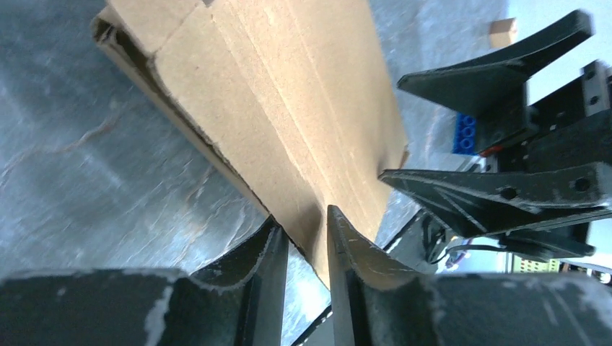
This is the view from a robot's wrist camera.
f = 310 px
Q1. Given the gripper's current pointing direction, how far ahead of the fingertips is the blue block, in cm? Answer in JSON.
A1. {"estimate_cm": 22.7}

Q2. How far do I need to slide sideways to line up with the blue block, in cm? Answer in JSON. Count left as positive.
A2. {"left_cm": -21.3}

